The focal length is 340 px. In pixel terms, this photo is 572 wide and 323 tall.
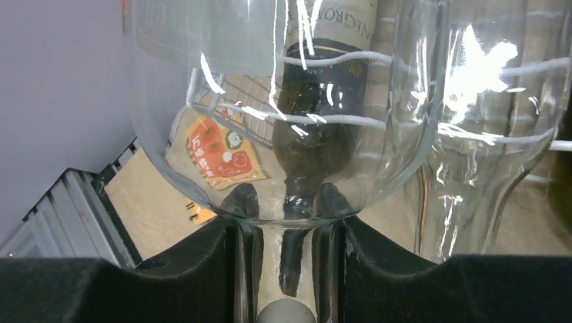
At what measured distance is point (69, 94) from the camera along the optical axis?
33.5 centimetres

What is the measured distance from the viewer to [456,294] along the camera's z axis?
0.04 meters

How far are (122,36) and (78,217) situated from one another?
220 mm

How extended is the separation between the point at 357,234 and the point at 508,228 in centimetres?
19.8

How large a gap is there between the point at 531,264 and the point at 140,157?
39.5 cm

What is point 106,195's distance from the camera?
0.40 meters

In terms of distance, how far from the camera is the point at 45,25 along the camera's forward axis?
279mm

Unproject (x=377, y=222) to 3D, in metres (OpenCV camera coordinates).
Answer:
(0.074, 0.050, 0.270)

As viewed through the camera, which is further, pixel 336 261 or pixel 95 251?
pixel 95 251

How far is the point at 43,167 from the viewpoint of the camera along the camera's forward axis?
0.39 meters

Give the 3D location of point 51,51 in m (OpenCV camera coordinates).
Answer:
(-0.206, -0.097, 0.296)

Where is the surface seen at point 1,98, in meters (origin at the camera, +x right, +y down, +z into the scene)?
(-0.252, -0.056, 0.298)

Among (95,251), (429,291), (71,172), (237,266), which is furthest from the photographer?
(71,172)

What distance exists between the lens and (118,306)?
0.04 m

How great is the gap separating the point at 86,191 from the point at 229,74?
38.4cm

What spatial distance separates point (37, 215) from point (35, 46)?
0.770 ft

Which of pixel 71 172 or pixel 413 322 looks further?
pixel 71 172

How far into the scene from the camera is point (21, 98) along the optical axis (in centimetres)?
30.8

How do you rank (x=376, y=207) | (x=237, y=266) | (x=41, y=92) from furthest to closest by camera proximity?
(x=41, y=92), (x=376, y=207), (x=237, y=266)

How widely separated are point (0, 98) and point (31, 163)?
98 mm

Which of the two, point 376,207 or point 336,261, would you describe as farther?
point 376,207

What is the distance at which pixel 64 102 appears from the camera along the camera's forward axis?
0.34 metres

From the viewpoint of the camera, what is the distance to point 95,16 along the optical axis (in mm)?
298
